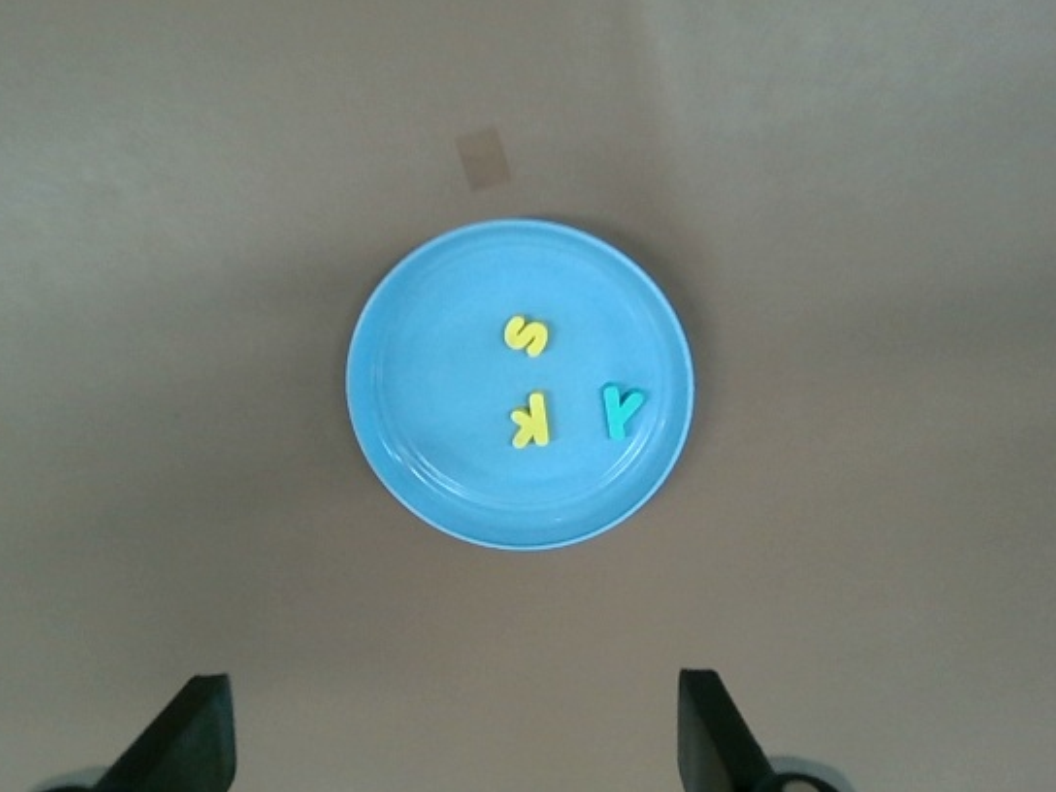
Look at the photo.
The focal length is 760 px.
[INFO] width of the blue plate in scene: 197mm
